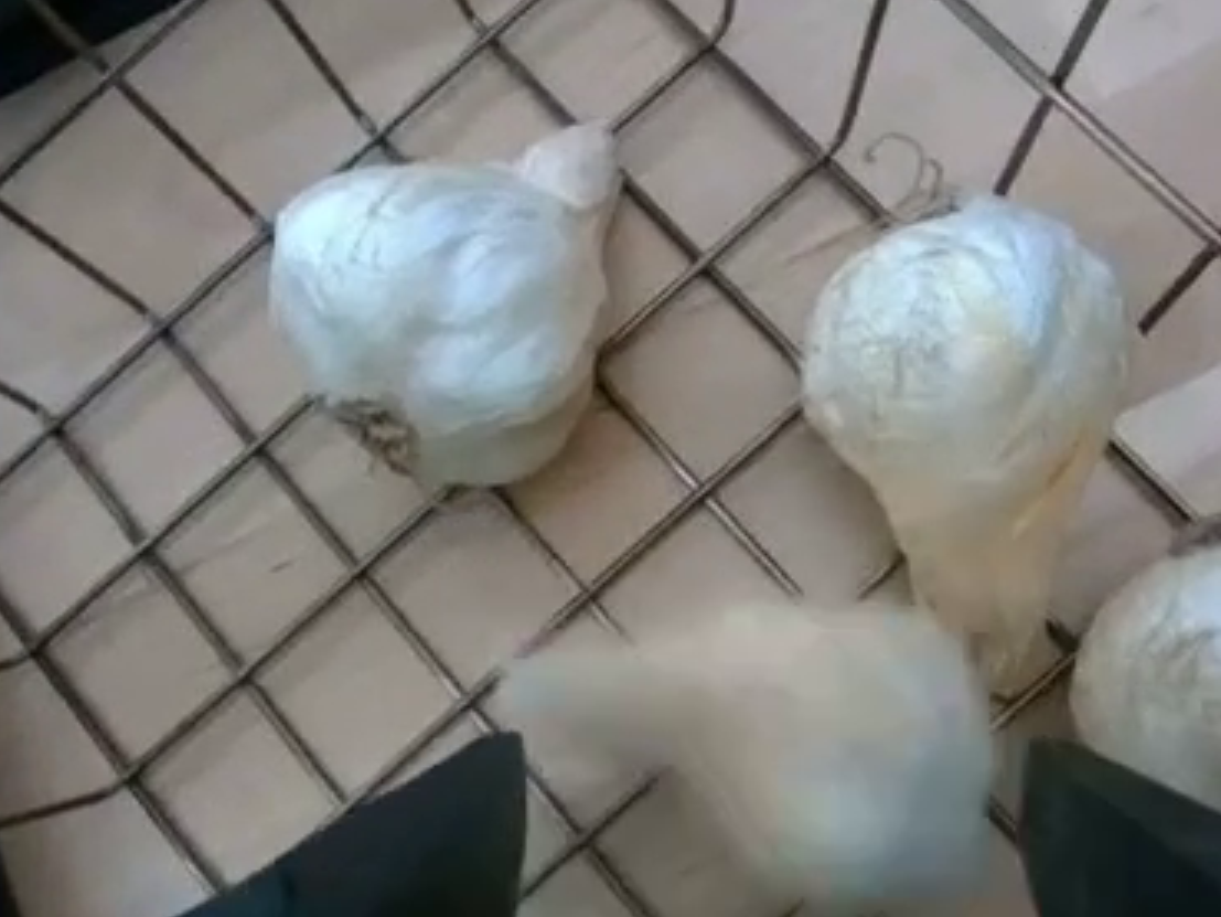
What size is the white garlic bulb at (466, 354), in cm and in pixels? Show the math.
Actual span ≈ 4.5 cm
Opposite edges: (430, 165), (492, 483)
Span in the image = √((492 - 430)² + (483 - 165)²) = 324 px
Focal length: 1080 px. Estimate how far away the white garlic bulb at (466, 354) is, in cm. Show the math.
Distance from the camera = focal length · actual span / span in the image = 1080 · 4.5 / 324 = 15.0 cm
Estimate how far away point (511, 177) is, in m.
0.151
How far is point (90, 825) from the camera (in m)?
0.184
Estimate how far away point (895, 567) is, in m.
0.170
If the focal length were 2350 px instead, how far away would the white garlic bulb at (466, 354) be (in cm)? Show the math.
Distance from the camera = focal length · actual span / span in the image = 2350 · 4.5 / 324 = 32.6 cm
